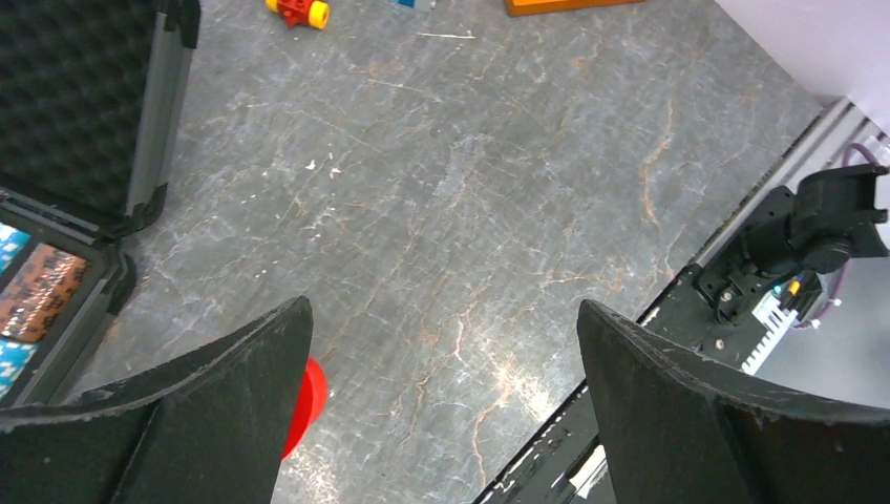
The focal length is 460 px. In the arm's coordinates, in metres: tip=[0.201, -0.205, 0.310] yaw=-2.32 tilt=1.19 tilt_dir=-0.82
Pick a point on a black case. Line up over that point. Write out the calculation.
Black case: pixel (93, 55)
Spot straight below the gripper: (396, 365)
Error right in the image ~ -0.233 m
Error up in the image ~ 0.211 m
Image right, in the arm's axes = (cos(yaw), sin(yaw)) = (cos(-2.32), sin(-2.32)) = (-0.681, -0.732)
Image up, in the arm's axes = (-sin(yaw), cos(yaw)) = (0.732, -0.681)
Move = error right * image right + error up * image up = -0.233 * (-0.681, -0.732) + 0.211 * (0.732, -0.681) = (0.313, 0.027) m
Goal = tip + move = (0.201, -0.205) + (0.313, 0.027) = (0.514, -0.178) m
Distance to move = sqrt(0.313**2 + 0.027**2) = 0.314 m
Lined up to begin with (within 0.02 m)? 0.314 >= 0.02, so no
